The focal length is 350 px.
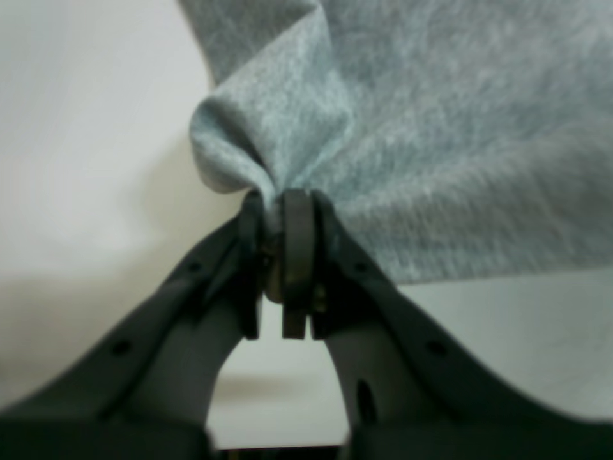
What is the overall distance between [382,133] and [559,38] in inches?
2.69

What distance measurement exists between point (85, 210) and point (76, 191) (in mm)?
12

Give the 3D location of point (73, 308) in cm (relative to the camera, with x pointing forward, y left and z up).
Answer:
(20.1, 14.2, -4.8)

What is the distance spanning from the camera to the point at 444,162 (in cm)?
14.4

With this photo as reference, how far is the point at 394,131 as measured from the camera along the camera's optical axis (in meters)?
0.14

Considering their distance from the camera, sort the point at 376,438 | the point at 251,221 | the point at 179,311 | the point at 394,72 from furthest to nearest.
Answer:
the point at 394,72 → the point at 251,221 → the point at 179,311 → the point at 376,438

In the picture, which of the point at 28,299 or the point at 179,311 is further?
the point at 28,299

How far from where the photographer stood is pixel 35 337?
8.59 inches

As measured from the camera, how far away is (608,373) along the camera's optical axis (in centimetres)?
15.4

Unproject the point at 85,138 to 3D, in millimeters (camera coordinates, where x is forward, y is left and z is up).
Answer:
(174, 115, 48)

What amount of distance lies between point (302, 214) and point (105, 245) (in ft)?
0.45

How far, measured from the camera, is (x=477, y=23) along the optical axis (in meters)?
0.13

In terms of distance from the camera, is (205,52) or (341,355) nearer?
(341,355)

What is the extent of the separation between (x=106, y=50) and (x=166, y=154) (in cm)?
5.8

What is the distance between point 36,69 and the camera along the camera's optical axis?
176 mm

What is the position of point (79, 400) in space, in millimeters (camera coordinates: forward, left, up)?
(49, 34, -25)

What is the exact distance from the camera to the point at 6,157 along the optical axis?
7.68 inches

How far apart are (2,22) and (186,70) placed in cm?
12.5

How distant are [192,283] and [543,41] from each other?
147 mm

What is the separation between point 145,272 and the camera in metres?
0.18

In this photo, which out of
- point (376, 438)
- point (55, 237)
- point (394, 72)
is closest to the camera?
point (376, 438)

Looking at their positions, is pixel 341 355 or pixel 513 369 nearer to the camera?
pixel 341 355

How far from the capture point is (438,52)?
13.7 cm
